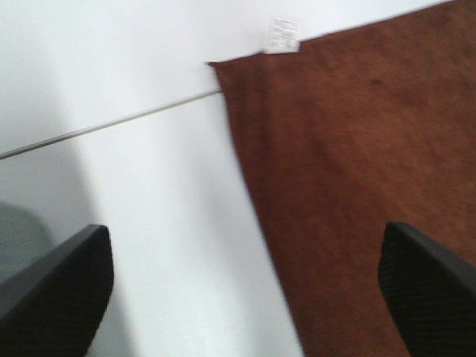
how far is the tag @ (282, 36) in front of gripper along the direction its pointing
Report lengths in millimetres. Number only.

271

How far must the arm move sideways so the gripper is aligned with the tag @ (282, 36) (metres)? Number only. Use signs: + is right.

+0.037

